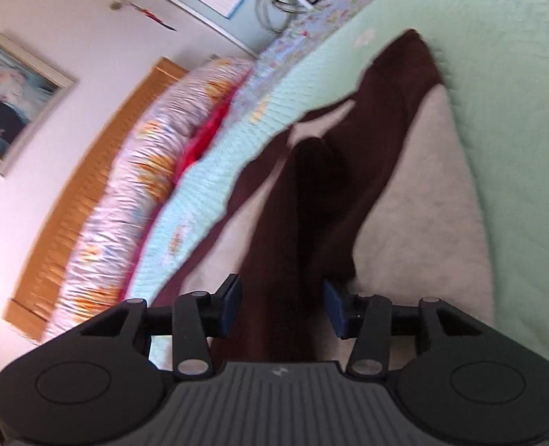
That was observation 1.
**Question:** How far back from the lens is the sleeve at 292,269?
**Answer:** 140 millimeters.

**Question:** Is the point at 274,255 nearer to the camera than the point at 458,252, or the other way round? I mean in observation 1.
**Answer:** The point at 458,252.

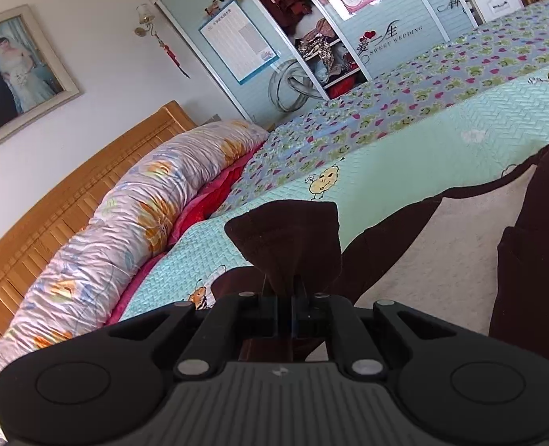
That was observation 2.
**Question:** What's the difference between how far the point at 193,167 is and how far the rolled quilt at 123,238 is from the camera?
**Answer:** 280 millimeters.

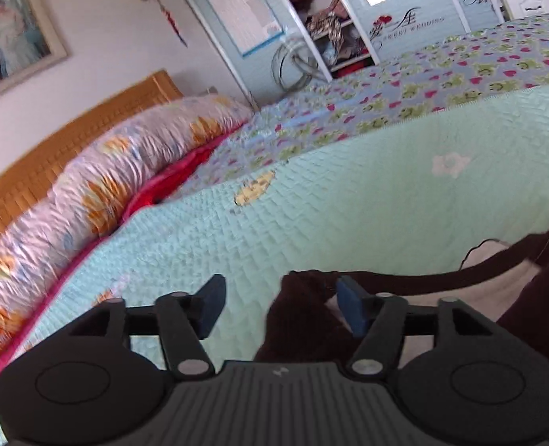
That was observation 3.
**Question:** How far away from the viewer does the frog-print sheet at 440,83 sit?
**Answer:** 477 millimeters.

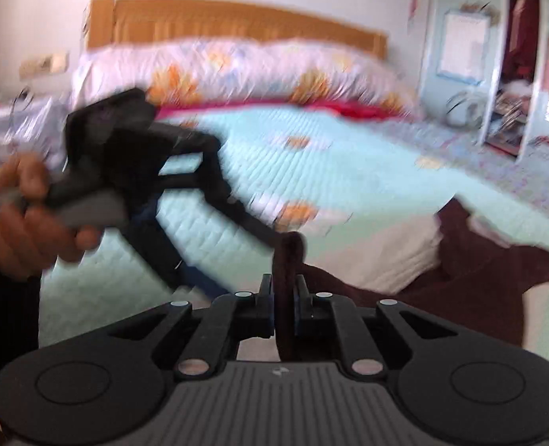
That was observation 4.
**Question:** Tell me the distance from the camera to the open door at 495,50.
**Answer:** 1512 millimeters.

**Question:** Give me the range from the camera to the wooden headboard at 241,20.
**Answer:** 1178 millimeters.

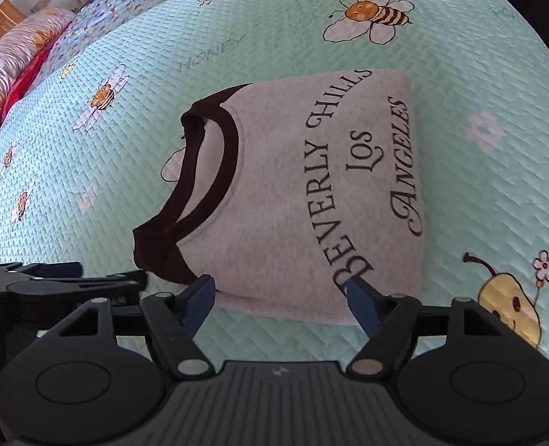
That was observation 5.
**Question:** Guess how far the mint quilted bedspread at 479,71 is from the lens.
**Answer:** 291 millimeters.

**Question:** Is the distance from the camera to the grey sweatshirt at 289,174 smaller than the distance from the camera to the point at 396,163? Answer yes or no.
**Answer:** No.

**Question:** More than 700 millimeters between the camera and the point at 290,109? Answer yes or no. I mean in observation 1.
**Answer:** No.

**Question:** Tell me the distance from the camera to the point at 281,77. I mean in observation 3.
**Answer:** 2056 millimeters.

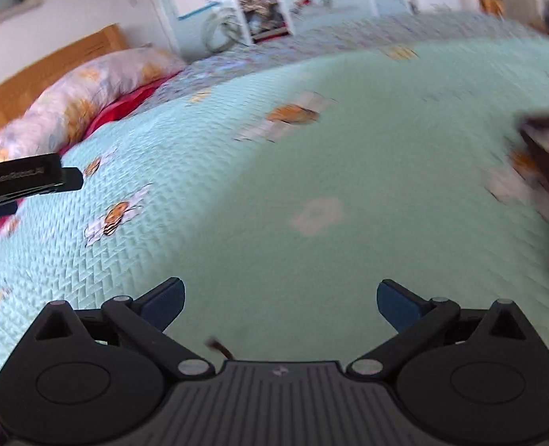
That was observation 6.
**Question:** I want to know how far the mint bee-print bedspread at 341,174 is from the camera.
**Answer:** 333 millimeters.

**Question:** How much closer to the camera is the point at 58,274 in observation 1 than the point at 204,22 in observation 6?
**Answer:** 981 millimeters.

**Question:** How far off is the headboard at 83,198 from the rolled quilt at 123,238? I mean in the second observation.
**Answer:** 527 millimeters.

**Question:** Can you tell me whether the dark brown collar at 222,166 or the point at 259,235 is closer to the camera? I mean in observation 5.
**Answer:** The point at 259,235.

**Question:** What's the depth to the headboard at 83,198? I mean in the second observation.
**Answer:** 1113 millimeters.

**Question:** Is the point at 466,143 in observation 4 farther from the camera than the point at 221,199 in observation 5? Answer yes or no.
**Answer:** Yes.

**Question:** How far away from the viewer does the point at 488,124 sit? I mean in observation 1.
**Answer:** 133 millimeters.

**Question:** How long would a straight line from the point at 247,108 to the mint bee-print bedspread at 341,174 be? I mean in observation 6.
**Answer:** 352 millimeters.

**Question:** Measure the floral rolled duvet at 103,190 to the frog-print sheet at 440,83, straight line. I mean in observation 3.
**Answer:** 943 millimeters.

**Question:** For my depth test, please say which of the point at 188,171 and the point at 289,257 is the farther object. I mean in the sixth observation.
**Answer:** The point at 188,171.

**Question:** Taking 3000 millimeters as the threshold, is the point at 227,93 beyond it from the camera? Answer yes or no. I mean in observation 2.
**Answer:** No.

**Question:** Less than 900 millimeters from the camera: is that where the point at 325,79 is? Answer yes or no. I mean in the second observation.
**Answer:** No.

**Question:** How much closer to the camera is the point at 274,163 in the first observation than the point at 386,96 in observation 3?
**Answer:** 207 millimeters.

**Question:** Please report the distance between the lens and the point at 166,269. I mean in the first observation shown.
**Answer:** 660 millimeters.

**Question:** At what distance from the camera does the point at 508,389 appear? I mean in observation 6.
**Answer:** 40 millimeters.

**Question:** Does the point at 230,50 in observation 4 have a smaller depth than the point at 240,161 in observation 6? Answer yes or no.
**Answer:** No.

